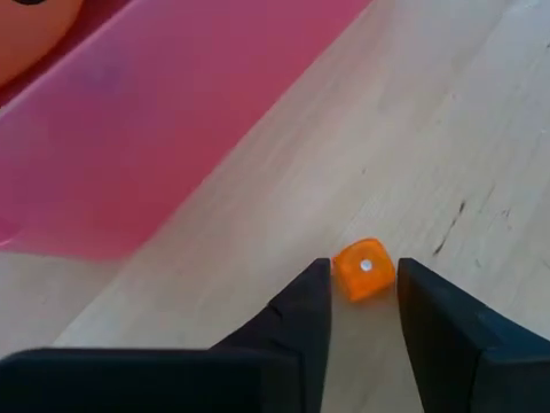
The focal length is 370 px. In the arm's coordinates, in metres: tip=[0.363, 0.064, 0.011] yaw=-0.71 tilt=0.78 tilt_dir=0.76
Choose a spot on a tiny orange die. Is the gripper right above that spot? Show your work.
Tiny orange die: pixel (363, 270)
Where the gripper would land: (359, 275)
Offset right in the picture ≈ 0.000 m
Offset up in the picture ≈ 0.001 m
Picture right, in the arm's axes = (cos(yaw), sin(yaw)) = (cos(-0.71), sin(-0.71)) = (0.758, -0.652)
Picture up, in the arm's axes = (-sin(yaw), cos(yaw)) = (0.652, 0.758)
Move = offset right × picture right + offset up × picture up = 0.000 × (0.758, -0.652) + 0.001 × (0.652, 0.758) = (0.001, 0.001) m
Goal = tip + move = (0.363, 0.064) + (0.001, 0.001) = (0.364, 0.065) m
Distance to move = √(0.001² + 0.001²) = 0.001 m
Lined up (within 0.02 m)? 0.001 < 0.02, so yes
